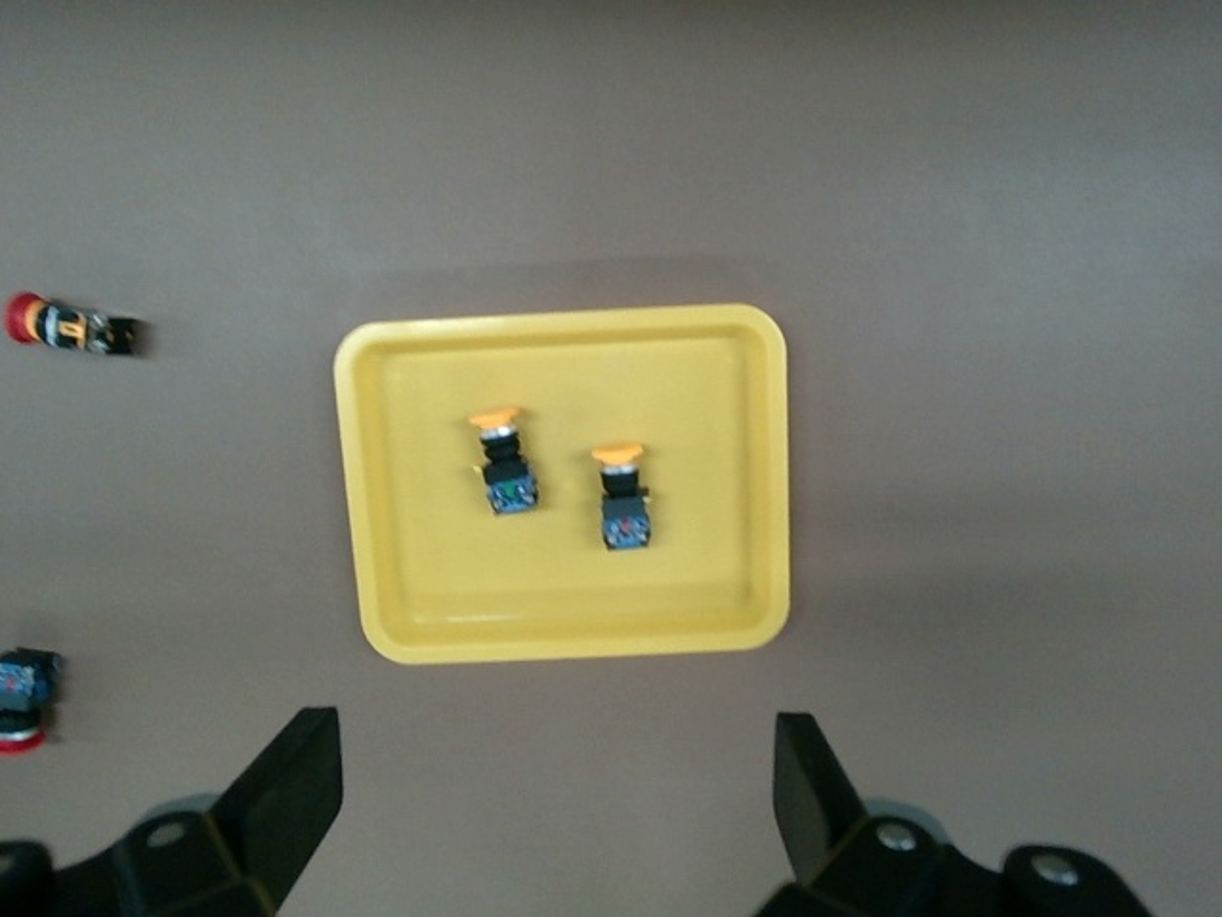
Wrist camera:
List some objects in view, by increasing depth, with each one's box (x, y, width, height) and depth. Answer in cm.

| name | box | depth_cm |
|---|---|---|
| toy figurine with orange hat | [4, 292, 135, 63] | 53.9 |
| toy figurine with orange hat | [468, 407, 70, 107] | 55.7 |
| toy figurine with orange hat | [592, 443, 59, 107] | 56.1 |
| toy figurine with orange hat | [0, 648, 61, 105] | 58.0 |
| yellow tray | [334, 306, 455, 357] | 60.0 |

